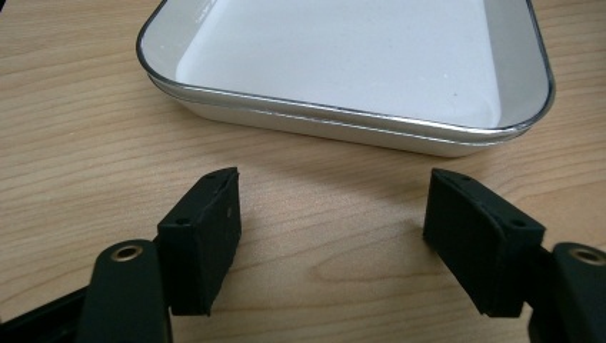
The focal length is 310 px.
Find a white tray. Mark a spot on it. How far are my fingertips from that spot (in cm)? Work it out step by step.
Where the fingertips would meet: at (329, 192), depth ≈ 11.4 cm
White tray: at (343, 60), depth ≈ 14.9 cm
Ahead = object depth − fingertip depth = 14.9 − 11.4 = 3.5 cm
Right of the fingertips ≈ 1.0 cm
Down from the fingertips ≈ -6.1 cm
Straight-line distance = √(ahead² + right² + down²) = √(3.5² + 1.0² + (-6.1)²) = 7.1 cm
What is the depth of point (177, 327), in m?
0.09
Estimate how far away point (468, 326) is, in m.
0.10
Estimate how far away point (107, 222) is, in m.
0.12
